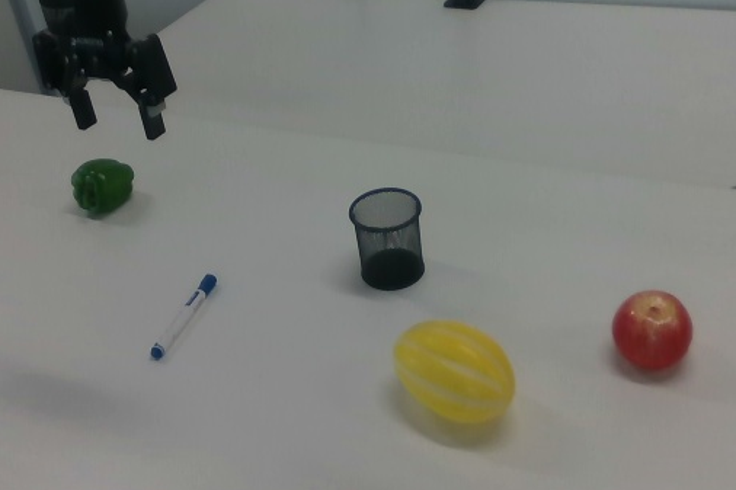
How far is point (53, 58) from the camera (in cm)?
87.9
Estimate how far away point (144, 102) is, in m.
0.837
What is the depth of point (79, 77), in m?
0.875
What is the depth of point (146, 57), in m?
0.810
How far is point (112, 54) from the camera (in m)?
0.826
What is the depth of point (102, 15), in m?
0.803
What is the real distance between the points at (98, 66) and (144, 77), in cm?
5.0
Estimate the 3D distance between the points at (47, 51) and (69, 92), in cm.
4.5
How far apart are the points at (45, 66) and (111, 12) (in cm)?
11.7
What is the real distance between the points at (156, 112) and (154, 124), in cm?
1.1
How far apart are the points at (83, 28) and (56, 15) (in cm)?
2.7
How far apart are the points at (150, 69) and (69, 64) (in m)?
0.096
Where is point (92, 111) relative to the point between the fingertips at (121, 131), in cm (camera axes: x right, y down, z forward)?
-3.5, -2.2, 2.0
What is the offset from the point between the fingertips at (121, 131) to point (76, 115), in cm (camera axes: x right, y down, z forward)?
-4.7, -1.7, 0.6
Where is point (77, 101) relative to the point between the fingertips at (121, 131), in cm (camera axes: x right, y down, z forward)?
-4.5, -3.1, 0.1
